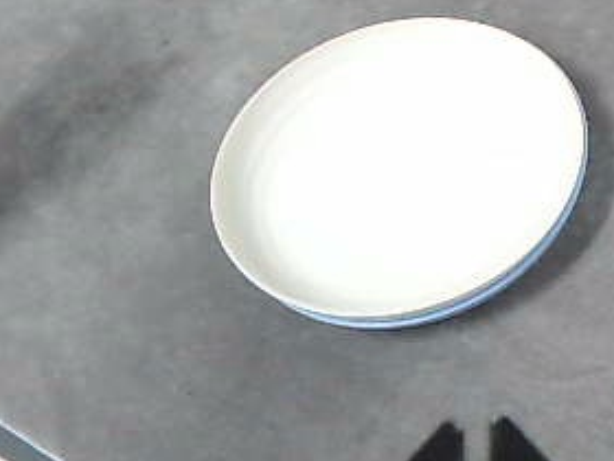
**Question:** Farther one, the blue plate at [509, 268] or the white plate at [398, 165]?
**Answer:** the white plate

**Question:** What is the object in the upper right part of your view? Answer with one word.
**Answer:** Plate

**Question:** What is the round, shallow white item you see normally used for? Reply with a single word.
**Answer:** Serving

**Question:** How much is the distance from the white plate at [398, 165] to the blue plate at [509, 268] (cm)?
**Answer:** 10.8 centimetres

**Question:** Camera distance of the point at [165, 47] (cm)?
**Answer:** 68.2 centimetres

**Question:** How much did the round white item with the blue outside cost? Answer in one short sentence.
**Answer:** I can't tell its price from the photo.

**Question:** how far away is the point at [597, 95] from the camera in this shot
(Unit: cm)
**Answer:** 53.1 centimetres

